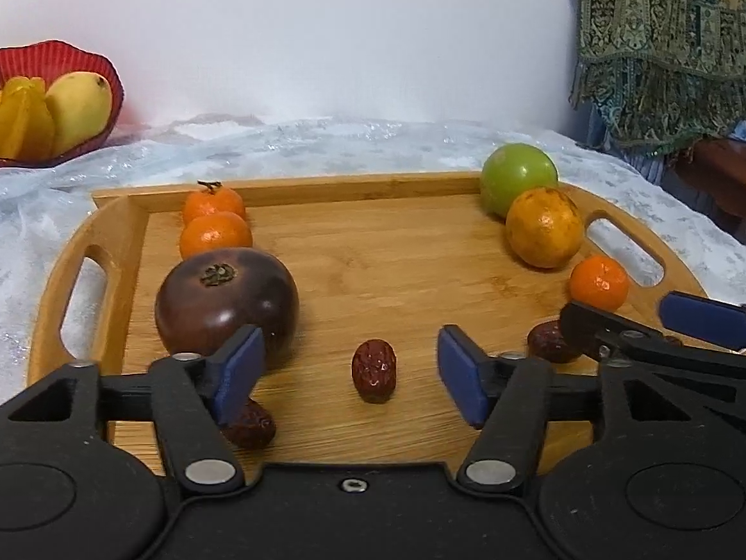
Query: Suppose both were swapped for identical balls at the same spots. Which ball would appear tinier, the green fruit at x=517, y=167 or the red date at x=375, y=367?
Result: the green fruit
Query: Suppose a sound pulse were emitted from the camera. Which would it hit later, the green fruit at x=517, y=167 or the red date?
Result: the green fruit
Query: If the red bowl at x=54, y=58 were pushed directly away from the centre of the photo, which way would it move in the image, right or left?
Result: left
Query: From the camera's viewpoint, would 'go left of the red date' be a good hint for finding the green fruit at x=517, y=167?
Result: no
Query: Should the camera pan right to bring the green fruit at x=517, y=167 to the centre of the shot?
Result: yes
